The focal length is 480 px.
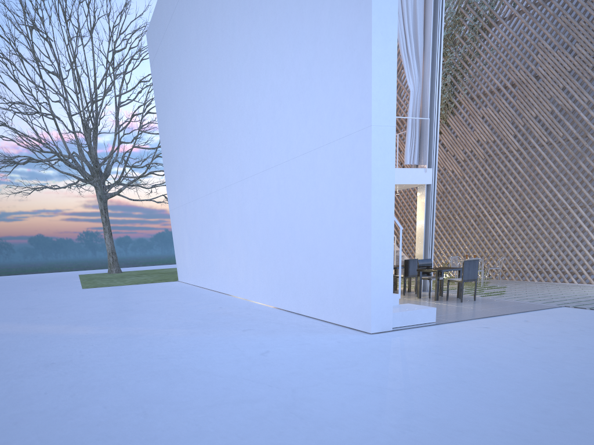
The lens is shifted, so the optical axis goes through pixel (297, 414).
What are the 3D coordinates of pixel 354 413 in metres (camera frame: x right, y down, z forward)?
(0.24, 0.00, 2.03)

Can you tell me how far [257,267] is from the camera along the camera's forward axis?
18.4ft

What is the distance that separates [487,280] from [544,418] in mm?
5778

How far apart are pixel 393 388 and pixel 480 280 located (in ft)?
18.1

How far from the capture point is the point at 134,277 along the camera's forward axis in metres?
12.4

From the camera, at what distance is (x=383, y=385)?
239 cm

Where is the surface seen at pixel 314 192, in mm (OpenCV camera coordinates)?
(144, -1872, 4029)

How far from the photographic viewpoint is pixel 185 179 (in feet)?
26.2

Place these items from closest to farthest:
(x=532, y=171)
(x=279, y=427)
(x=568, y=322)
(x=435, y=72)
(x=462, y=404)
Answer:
(x=279, y=427), (x=462, y=404), (x=568, y=322), (x=435, y=72), (x=532, y=171)

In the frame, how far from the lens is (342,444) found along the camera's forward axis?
173 cm

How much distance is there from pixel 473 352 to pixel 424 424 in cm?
128

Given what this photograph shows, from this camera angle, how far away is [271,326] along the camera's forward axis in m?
4.20

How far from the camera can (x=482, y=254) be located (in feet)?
23.4

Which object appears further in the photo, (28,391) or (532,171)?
(532,171)

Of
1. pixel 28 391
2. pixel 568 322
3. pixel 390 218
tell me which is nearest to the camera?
pixel 28 391

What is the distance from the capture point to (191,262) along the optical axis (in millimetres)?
8726

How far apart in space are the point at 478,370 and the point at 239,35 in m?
4.55

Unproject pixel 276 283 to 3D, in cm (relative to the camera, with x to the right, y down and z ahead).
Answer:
(-22, -142, 517)

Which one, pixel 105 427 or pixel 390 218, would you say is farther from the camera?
pixel 390 218

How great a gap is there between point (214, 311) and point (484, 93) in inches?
198

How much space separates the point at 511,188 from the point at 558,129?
2.73ft

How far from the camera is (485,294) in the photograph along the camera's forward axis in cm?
543

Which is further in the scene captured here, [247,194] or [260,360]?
[247,194]
